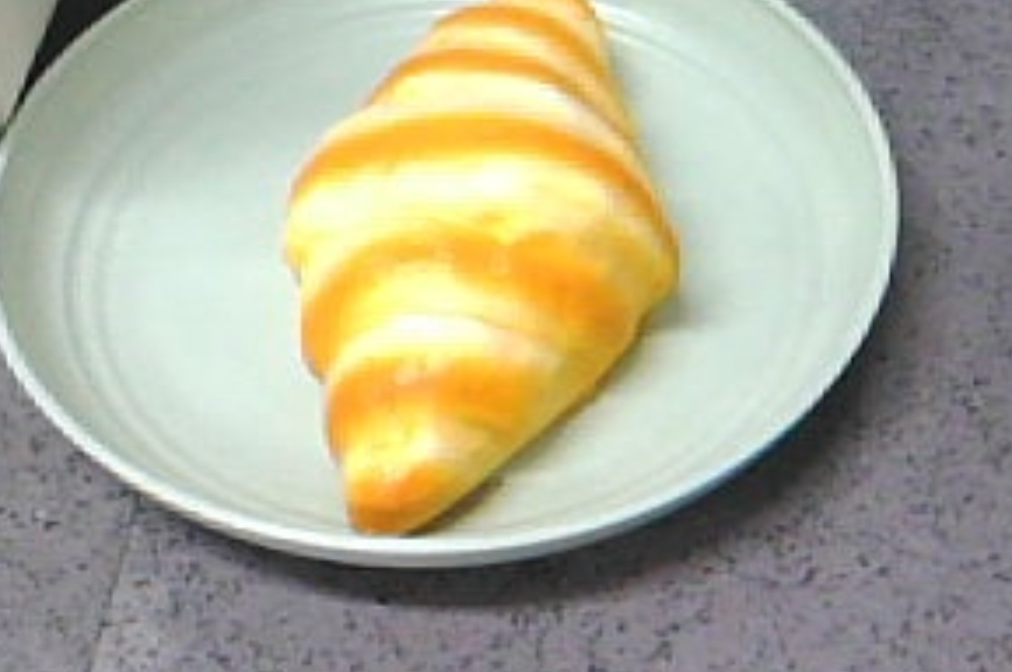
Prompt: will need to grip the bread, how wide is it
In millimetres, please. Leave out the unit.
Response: 75

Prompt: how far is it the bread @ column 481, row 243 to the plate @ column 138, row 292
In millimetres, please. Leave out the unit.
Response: 92

